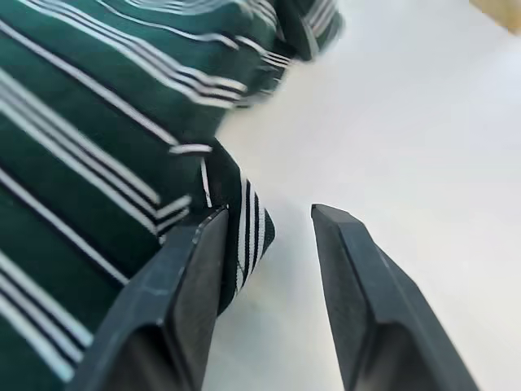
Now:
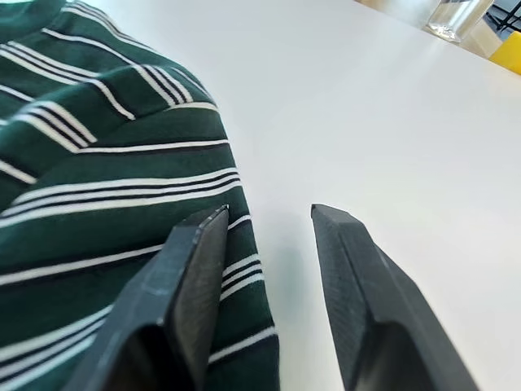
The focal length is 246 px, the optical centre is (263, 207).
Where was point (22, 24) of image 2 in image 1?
out of view
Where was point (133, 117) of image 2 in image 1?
moved
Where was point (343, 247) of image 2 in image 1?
on the gripper
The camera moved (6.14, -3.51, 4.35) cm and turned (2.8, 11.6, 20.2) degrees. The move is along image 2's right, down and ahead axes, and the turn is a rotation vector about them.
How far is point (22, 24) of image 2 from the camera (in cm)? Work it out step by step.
In image 1: out of view, so can't triangulate
Depth by eye ≈ 13.6 cm
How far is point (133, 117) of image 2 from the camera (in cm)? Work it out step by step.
In image 1: it moved, so can't triangulate
Depth by eye ≈ 11.0 cm
